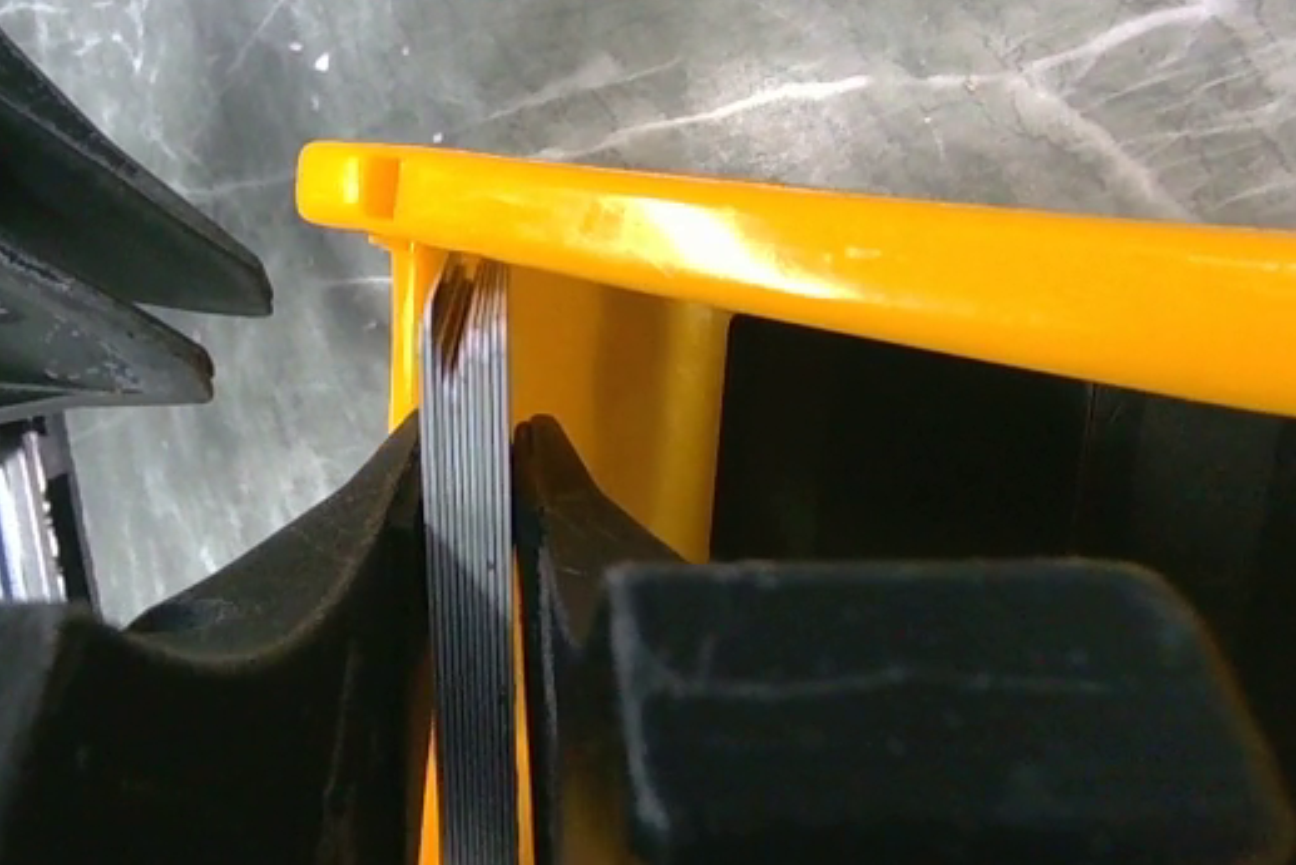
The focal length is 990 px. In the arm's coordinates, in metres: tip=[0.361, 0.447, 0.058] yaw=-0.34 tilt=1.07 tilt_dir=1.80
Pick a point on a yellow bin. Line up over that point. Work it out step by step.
Yellow bin: pixel (755, 259)
Where the gripper would land: (672, 401)
Offset right in the picture ≈ 0.063 m
Offset up in the picture ≈ 0.026 m
Picture right, in the arm's axes = (cos(yaw), sin(yaw)) = (cos(-0.34), sin(-0.34)) = (0.943, -0.333)
Picture up, in the arm's axes = (-sin(yaw), cos(yaw)) = (0.333, 0.943)
Move = offset right · picture right + offset up · picture up = 0.063 · (0.943, -0.333) + 0.026 · (0.333, 0.943) = (0.068, 0.004) m
Goal = tip + move = (0.361, 0.447) + (0.068, 0.004) = (0.429, 0.451) m
Length of the move = √(0.068² + 0.004²) = 0.068 m
Lined up before the move (within 0.02 m)? 0.068 ≥ 0.02, so no
